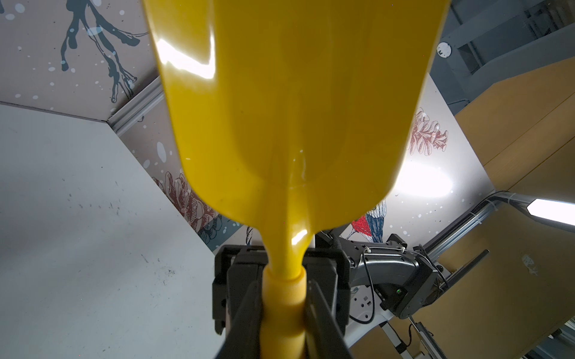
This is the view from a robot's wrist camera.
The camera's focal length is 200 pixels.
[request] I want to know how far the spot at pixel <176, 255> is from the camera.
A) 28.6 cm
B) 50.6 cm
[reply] B
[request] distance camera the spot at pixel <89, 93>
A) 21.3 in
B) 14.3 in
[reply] A
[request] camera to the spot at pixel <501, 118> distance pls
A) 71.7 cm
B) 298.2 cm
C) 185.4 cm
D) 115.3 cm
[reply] D
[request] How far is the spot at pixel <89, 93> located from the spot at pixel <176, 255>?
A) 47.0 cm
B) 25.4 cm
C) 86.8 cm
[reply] A
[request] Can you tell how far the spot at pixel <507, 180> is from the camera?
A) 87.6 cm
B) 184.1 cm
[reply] A
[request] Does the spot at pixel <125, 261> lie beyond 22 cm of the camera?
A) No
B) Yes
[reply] B
